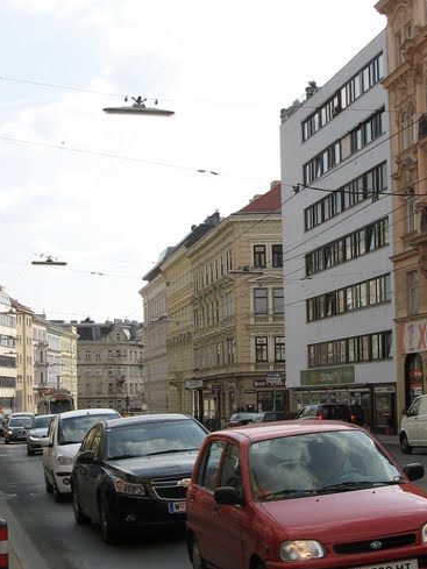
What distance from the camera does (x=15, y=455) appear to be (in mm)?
44890

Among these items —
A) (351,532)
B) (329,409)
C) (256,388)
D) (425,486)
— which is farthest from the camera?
(256,388)

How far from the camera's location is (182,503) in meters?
12.7

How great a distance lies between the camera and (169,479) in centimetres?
1272

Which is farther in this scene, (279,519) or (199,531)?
(199,531)

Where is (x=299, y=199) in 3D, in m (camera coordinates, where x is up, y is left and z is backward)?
(5.09, -5.20, -65.80)

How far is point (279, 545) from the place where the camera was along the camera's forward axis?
730cm

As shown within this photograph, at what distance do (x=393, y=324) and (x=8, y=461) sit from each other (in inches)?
800

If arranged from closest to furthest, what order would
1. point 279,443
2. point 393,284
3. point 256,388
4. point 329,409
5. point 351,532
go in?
point 351,532, point 279,443, point 329,409, point 393,284, point 256,388

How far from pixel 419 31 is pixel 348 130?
11948mm

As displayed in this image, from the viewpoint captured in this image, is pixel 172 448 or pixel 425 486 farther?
pixel 425 486

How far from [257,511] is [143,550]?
5.06m

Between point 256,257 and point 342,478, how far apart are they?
70.9 m

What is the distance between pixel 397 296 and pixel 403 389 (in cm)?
434

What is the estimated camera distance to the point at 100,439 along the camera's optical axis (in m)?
14.6

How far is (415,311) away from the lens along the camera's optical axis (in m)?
48.5

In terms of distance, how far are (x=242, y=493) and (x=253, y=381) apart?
228 ft

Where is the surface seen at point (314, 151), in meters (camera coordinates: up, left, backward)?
(7.61, -5.85, -63.08)

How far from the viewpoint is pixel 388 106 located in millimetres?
51561

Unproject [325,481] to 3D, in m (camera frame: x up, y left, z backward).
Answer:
(-1.52, -0.86, -8.30)

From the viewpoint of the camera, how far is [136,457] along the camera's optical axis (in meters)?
13.8

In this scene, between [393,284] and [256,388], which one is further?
[256,388]

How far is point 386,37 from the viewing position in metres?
52.0
